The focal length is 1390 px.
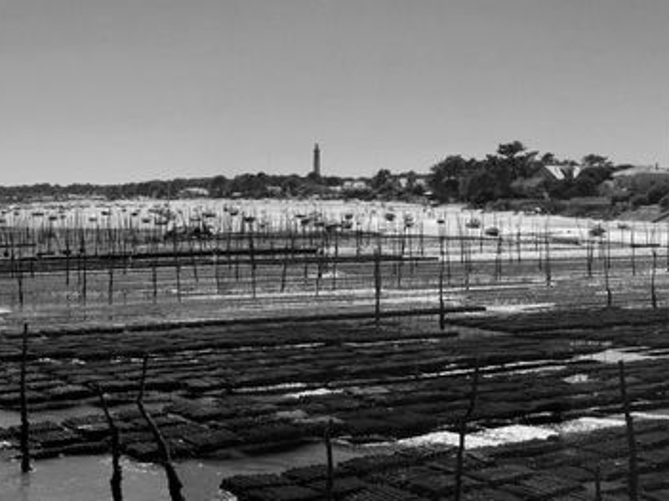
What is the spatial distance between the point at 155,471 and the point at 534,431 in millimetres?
5193

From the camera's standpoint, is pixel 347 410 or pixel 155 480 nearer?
pixel 155 480

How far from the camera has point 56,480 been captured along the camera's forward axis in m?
16.5

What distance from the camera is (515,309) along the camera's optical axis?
37.3 metres

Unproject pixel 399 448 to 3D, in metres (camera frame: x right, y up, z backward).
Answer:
(0.82, -2.51, -17.53)

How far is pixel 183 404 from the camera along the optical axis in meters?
20.6

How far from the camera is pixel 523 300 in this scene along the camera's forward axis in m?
40.2

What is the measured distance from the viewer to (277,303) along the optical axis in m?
39.3

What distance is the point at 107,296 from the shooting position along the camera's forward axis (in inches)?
1677

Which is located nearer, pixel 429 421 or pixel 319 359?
pixel 429 421

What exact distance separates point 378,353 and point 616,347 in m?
5.01

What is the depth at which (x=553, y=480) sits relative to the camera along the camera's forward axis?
47.7ft

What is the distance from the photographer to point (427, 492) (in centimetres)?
1434

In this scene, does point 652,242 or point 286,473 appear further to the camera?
point 652,242

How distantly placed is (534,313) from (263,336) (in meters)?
8.41

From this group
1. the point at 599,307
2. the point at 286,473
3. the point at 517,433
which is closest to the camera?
the point at 286,473

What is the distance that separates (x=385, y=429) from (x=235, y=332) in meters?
12.3

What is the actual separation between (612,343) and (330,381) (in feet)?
24.2

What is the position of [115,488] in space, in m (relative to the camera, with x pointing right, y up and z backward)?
(-2.01, -2.18, -12.76)

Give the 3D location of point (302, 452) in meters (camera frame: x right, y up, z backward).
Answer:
(-0.42, -2.60, -17.89)

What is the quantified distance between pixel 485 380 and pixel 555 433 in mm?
4403

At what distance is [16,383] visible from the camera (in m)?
22.9

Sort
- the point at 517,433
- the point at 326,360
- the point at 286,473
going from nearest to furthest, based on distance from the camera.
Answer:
1. the point at 286,473
2. the point at 517,433
3. the point at 326,360
